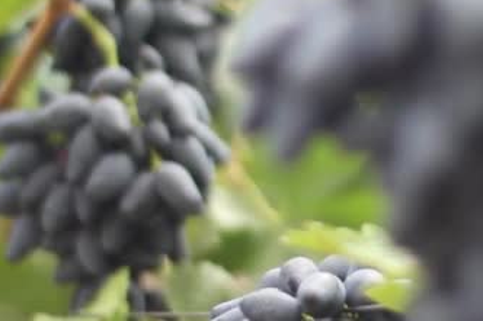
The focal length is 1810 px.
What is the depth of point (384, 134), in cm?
55.2
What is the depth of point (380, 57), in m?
0.535
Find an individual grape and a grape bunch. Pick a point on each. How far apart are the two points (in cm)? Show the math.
Individual grape: pixel (9, 127), depth ≈ 94.5 cm
Grape bunch: pixel (105, 177), depth ≈ 89.5 cm
Difference in the image plane ≈ 6.1 cm
Depth difference = 94.5 − 89.5 = 5.0 cm
Distance = √(difference in the image plane² + depth difference²) = √(6.1² + 5.0²) = 7.9 cm
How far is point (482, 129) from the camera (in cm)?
53.3
